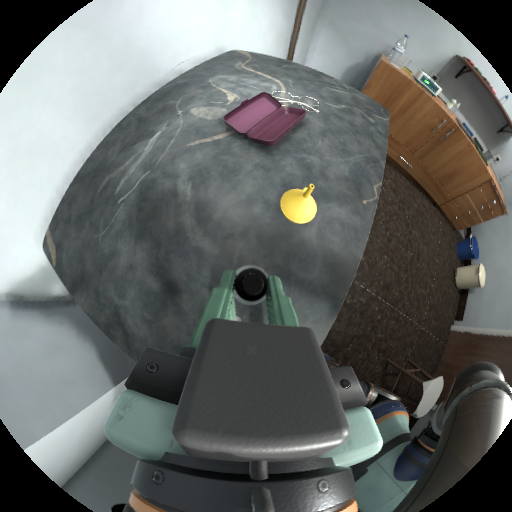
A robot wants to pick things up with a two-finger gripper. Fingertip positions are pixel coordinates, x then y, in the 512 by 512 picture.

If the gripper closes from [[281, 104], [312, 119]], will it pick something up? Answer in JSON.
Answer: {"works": false, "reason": "slips"}

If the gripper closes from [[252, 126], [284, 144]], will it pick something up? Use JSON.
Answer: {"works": true}

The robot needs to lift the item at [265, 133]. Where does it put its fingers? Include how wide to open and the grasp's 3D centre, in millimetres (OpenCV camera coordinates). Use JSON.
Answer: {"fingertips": [[264, 117], [298, 133]], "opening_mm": 86, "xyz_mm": [55, -284, 322]}

